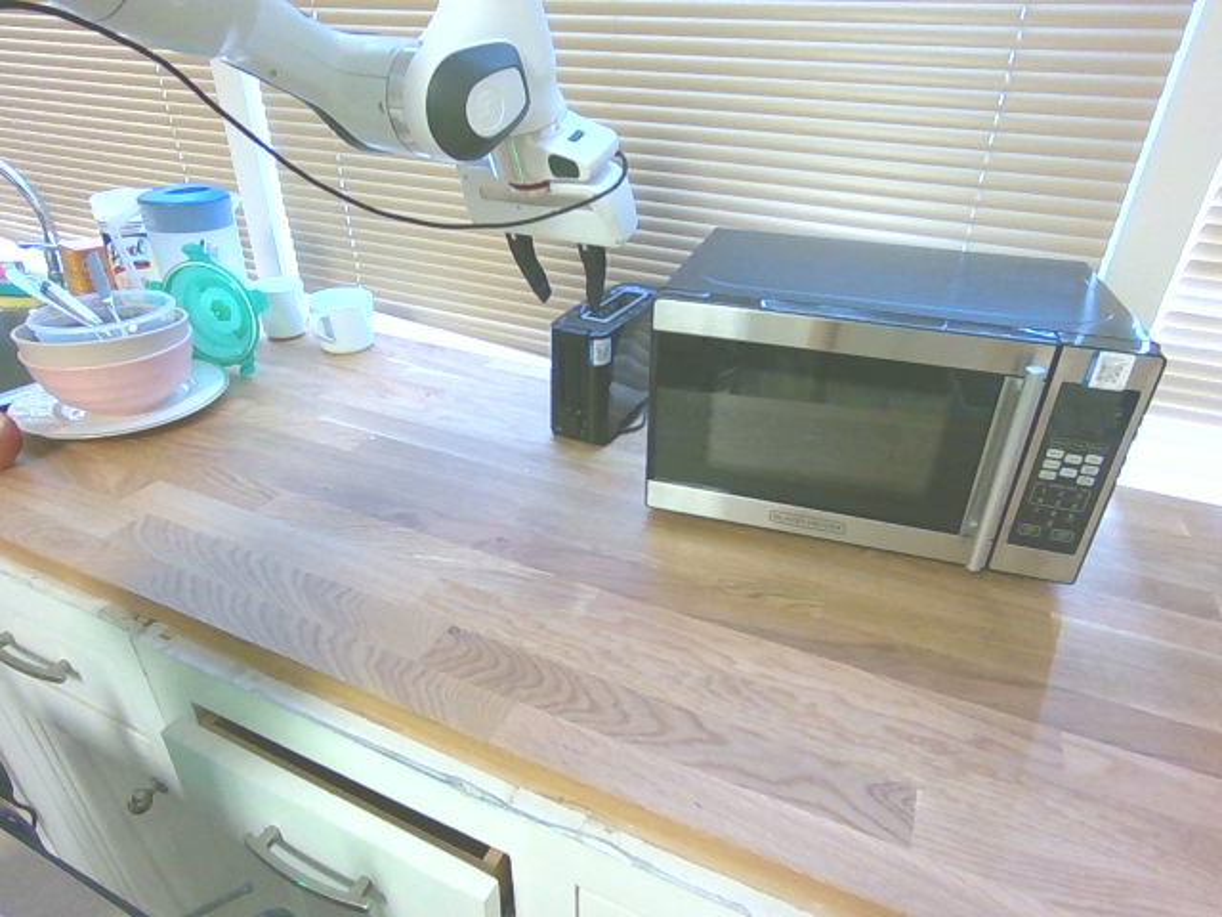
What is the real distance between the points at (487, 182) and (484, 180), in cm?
0.5
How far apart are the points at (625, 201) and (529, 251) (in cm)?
15.6
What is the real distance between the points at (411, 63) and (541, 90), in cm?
12.6
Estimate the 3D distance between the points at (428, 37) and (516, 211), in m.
0.21
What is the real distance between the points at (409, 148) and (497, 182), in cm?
14.6
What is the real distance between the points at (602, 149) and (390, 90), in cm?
19.2
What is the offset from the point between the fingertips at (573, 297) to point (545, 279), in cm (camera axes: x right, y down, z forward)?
-3.4, -2.2, 1.0
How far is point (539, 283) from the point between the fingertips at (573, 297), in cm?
4.3
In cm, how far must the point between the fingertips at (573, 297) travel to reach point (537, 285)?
4.4
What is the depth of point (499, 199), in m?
0.79
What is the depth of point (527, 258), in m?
0.84
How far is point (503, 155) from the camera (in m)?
0.70
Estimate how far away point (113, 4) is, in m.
0.41
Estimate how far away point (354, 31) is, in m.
0.63
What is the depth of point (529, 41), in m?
0.64
